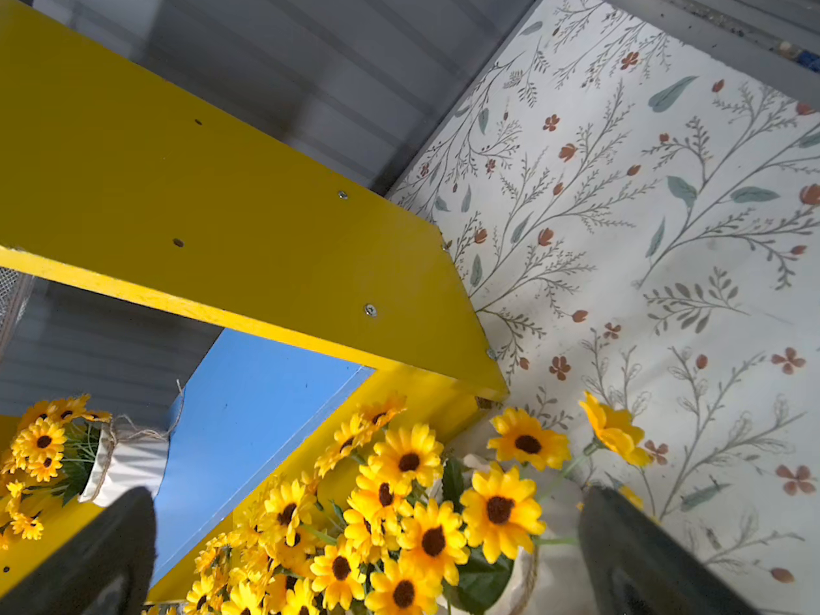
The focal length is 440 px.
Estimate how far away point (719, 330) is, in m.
0.259
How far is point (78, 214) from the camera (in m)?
0.214
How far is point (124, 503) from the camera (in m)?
0.085
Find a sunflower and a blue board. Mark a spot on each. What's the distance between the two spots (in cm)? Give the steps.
Sunflower: pixel (501, 513), depth ≈ 19.7 cm
Blue board: pixel (262, 391), depth ≈ 40.3 cm
Difference across the image ≈ 16.1 cm
Depth difference = 40.3 − 19.7 = 20.6 cm
Total distance = √(difference across the image² + depth difference²) = √(16.1² + 20.6²) = 26.1 cm
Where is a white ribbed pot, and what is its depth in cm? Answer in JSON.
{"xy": [131, 454], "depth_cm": 54.4}
